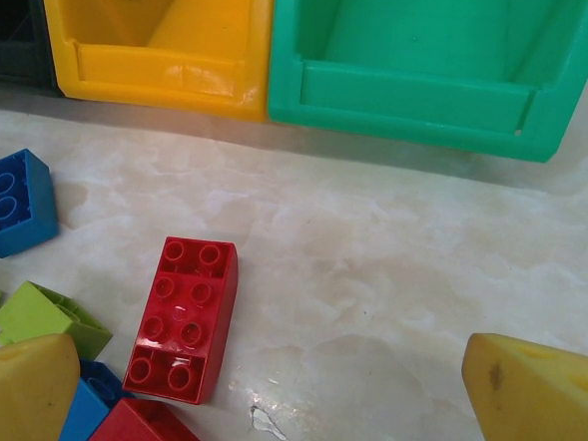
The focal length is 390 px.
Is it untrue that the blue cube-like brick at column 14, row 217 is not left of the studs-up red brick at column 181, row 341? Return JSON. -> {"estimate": "yes"}
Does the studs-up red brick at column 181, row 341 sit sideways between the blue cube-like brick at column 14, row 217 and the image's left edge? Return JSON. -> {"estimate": "no"}
